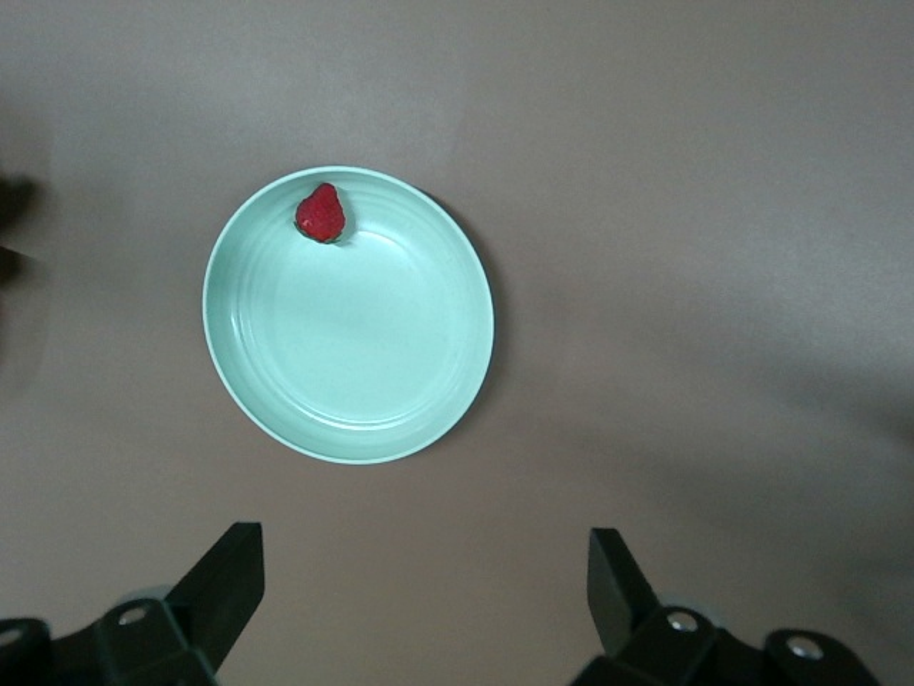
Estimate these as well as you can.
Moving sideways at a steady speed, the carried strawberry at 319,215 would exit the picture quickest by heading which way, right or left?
left

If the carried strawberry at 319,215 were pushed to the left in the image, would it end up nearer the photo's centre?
no

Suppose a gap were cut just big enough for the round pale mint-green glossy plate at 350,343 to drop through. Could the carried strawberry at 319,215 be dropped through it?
yes

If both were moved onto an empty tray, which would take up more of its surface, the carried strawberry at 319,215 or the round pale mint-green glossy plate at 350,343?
the round pale mint-green glossy plate

